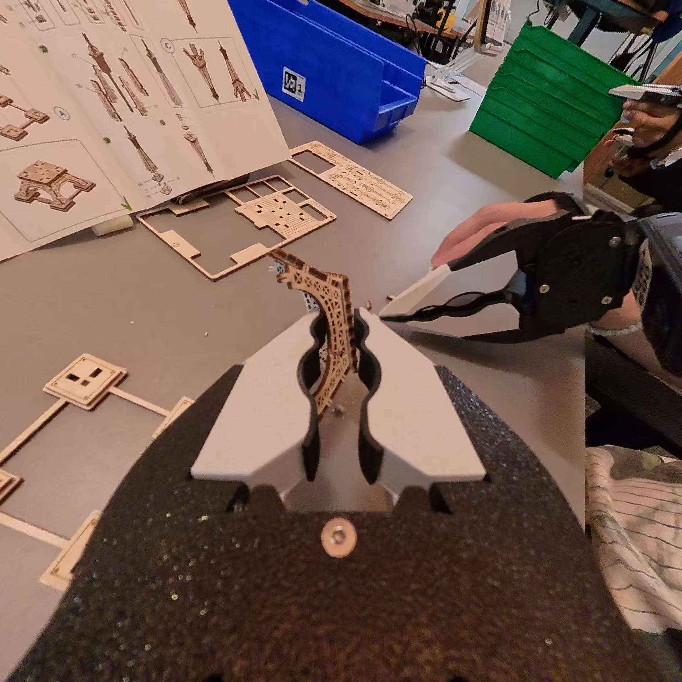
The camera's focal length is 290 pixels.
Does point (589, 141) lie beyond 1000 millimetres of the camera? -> No
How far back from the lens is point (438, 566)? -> 47 millimetres
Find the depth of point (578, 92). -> 613 millimetres
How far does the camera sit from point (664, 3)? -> 1628 millimetres
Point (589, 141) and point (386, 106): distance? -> 537 millimetres
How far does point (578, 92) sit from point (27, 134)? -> 922 millimetres
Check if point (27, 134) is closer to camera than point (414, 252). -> Yes
